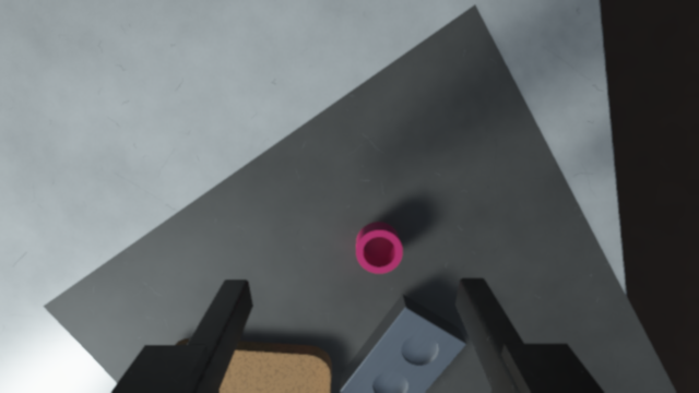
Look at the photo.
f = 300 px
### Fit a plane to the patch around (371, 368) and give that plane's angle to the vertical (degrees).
90

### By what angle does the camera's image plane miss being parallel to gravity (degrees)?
77

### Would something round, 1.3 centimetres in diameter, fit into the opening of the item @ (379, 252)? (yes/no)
yes

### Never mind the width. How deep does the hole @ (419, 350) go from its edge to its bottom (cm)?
0.3

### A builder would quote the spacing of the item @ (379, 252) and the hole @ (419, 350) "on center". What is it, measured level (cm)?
8.0

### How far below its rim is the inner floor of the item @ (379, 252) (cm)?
1.4

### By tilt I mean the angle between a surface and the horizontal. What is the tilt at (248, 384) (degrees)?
0

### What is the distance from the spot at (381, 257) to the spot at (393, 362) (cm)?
7.8

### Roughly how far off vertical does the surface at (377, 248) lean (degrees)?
90

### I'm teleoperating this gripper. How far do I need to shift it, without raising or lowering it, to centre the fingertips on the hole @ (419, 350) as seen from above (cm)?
8.2

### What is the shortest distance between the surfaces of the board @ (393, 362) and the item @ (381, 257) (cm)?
2.9

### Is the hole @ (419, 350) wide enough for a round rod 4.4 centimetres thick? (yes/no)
no

